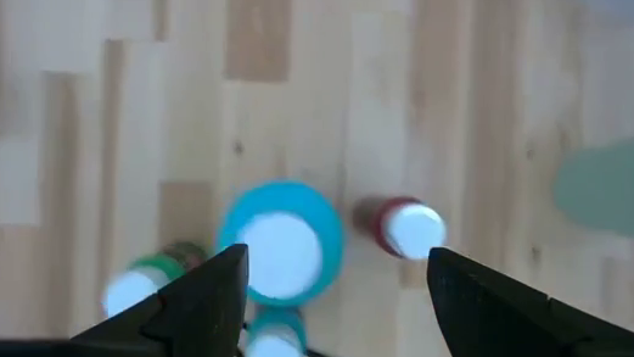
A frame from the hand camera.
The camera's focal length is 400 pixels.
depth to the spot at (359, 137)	0.292 meters
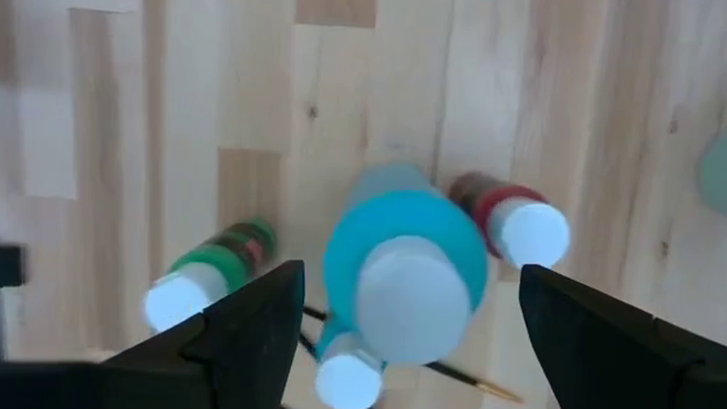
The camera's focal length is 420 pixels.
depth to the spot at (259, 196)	0.260 meters
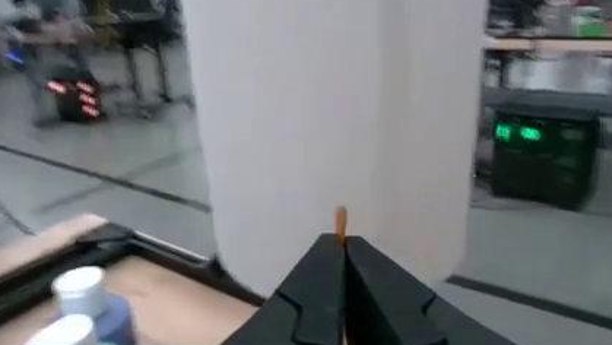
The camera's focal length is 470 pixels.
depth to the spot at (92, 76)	4.300 meters
